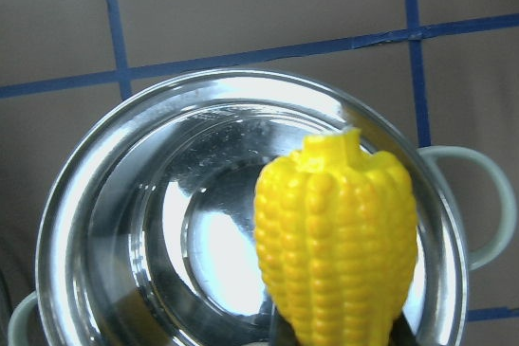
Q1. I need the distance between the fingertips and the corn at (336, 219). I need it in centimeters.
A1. 5.8 cm.

